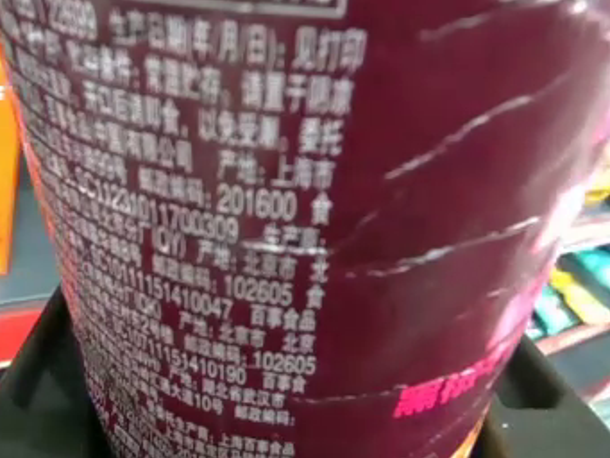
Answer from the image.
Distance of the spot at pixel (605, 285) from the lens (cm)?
140.0 centimeters.
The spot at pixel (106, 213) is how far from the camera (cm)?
5.2 centimeters.
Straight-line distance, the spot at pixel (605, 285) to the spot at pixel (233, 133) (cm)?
151.2 centimeters.
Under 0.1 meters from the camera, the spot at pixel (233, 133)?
Yes.
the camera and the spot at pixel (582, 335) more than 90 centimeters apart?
Yes.
